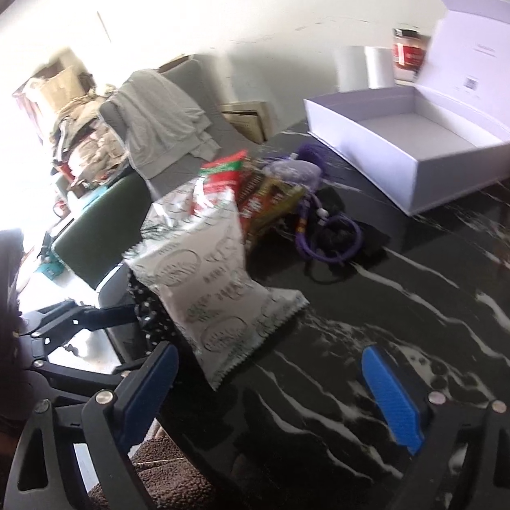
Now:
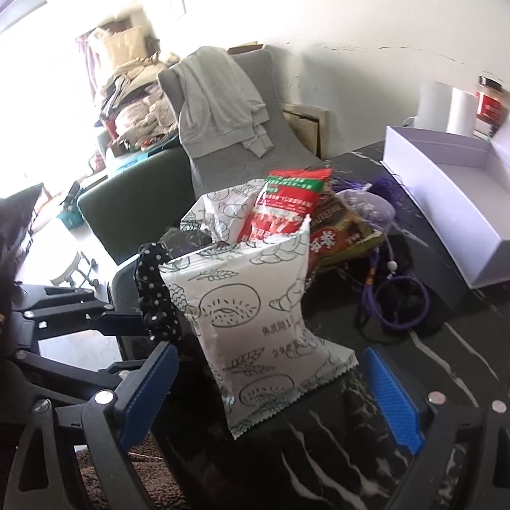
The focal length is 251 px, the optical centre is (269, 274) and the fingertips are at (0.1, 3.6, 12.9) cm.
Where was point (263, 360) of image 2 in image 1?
[211, 305]
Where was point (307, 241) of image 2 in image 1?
[233, 208]
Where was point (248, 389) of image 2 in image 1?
[208, 335]
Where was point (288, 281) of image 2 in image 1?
[216, 239]
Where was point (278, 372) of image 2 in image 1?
[227, 314]
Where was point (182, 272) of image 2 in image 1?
[141, 256]
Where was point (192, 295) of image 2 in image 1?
[150, 268]
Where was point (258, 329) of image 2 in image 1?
[200, 279]
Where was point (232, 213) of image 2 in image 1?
[178, 209]
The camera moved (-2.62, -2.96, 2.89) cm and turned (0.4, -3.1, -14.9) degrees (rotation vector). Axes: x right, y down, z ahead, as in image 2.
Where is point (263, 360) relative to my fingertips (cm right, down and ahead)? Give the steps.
In image 1: (211, 305)
Lens distortion: small
Without the rotation = (211, 305) rotated by (-0.4, 3.1, 14.9) degrees = (219, 292)
Shift in y = 292 - 360 = -68 px
Pixels from centre = 292 - 274 = 18 px
Depth = (focal length * move down - pixels from centre * move ahead) / shift = (251 * (-2.96) - 18 * 2.89) / (-68) = (-742.96 - 52.02) / (-68) = -794.98 / (-68) = 11.7 cm
Right of the camera ~ -0.3 cm
Down from the camera ~ 4.2 cm
From the fingertips = (right, down, depth) - fingertips = (-0.3, 4.2, 11.7) - (0.1, 3.6, 12.9) = (-0.4, 0.6, -1.2) cm
Between the fingers? yes
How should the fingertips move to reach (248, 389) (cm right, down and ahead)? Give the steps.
In image 1: (208, 335)
Lens distortion: too large to triangulate
Estimated depth ~ 11.6 cm
Right of the camera ~ -1.1 cm
Down from the camera ~ 5.8 cm
From the fingertips = (right, down, depth) - fingertips = (-1.1, 5.8, 11.6) - (0.1, 3.6, 12.9) = (-1.2, 2.2, -1.3) cm
Between the fingers? maybe
